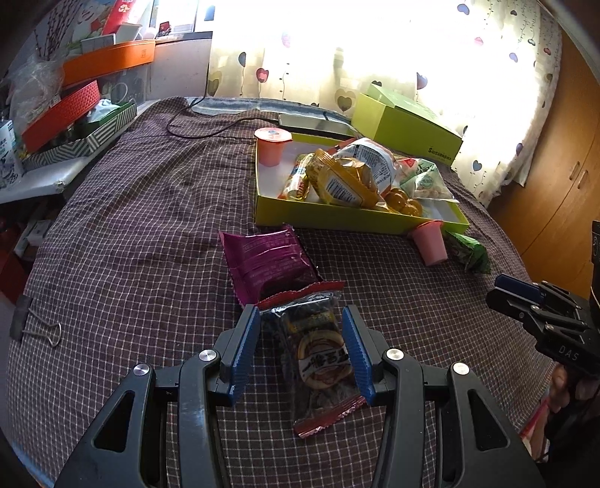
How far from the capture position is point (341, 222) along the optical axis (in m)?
0.22

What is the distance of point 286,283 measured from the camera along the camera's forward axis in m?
0.15

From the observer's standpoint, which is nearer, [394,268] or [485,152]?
[394,268]

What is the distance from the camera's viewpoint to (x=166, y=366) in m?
0.12

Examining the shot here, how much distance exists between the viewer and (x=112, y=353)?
0.11 metres

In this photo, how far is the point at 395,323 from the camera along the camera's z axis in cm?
17.5

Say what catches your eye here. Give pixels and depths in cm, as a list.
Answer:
- upturned pink jelly cup (431, 244): 21.6 cm
- green bag (468, 251): 22.2 cm
- checked cloth (142, 240): 16.9 cm
- magenta packet (268, 264): 15.2 cm
- yellow-green tray (330, 219): 21.5 cm
- dark foil cookie packet (318, 356): 13.3 cm

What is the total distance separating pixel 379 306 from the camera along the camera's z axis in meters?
0.18

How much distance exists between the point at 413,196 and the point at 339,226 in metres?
0.13

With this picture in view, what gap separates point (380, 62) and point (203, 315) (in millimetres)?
786

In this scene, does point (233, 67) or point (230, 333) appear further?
point (233, 67)

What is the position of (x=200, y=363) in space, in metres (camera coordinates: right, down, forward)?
(-0.035, 0.039, 0.070)

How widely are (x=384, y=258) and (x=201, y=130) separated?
34.3 cm

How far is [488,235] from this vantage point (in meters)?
0.31

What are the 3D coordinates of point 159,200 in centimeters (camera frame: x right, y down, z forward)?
(-14.6, -5.4, 20.8)

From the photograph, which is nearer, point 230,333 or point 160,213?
point 230,333

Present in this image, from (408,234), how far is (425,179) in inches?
3.80

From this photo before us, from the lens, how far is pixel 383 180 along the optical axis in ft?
0.80
